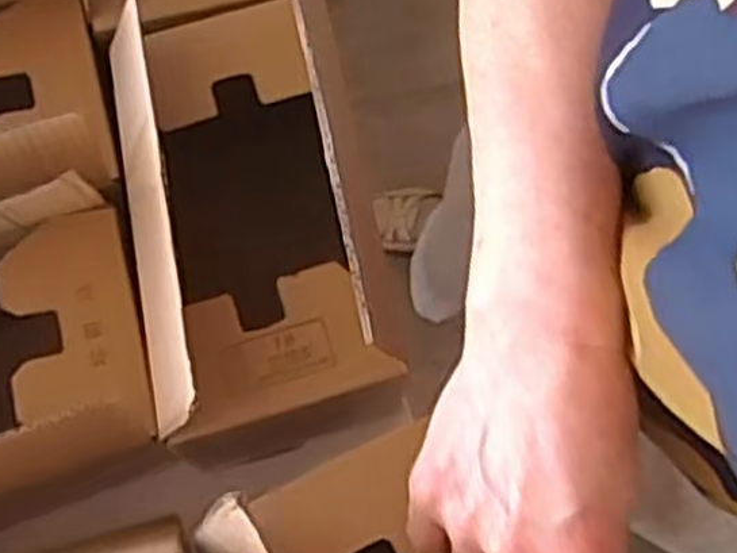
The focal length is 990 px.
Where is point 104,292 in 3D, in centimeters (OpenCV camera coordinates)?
(-13.9, 0.8, 51.1)

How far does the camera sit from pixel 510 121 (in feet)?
1.21

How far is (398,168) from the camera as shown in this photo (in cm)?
155.0

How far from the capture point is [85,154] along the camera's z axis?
505 millimetres

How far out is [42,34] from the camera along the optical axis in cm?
55.1

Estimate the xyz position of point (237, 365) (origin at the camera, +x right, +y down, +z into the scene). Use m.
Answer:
(-0.066, 0.044, 0.497)

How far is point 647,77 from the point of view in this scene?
10.62 inches

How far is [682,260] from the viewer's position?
32.3 centimetres

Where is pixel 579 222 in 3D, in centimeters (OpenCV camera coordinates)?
(7.4, -2.0, 36.5)

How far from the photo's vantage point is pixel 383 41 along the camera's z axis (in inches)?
59.76

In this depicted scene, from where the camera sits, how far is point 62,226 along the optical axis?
0.51m

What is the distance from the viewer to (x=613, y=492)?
0.37m

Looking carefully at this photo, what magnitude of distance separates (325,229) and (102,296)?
0.23 meters

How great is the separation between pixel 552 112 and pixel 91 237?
26.6 centimetres

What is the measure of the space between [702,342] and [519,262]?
0.07m
